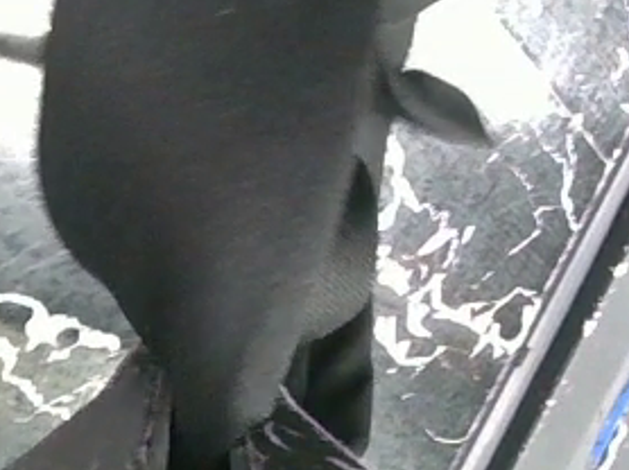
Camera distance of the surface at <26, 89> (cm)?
18.2
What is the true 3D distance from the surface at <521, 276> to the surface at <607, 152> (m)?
0.061
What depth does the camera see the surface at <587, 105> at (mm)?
333
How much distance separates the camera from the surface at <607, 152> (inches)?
13.9
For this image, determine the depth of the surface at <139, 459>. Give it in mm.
88
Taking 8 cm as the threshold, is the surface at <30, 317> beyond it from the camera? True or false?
true
